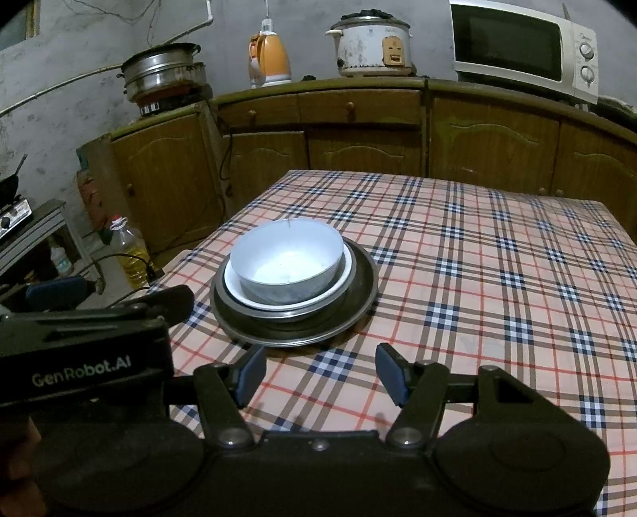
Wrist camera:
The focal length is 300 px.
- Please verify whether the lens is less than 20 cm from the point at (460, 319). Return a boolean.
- False
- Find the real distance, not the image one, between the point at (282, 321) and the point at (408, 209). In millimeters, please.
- Straight line: 363 mm.
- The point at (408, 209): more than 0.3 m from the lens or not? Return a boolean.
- True
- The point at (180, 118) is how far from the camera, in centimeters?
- That's 90.1 cm.
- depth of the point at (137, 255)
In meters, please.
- Its depth is about 1.090 m.
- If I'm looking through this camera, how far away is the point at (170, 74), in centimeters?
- Around 83.1 cm.
